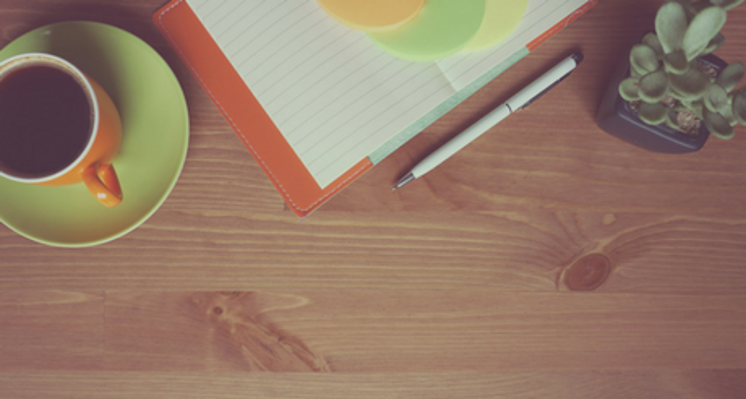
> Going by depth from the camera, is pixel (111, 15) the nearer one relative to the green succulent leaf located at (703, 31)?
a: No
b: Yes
a
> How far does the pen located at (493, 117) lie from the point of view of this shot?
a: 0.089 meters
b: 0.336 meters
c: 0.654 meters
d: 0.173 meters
b
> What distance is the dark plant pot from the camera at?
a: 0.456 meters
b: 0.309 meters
b
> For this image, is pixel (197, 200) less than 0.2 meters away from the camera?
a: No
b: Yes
a
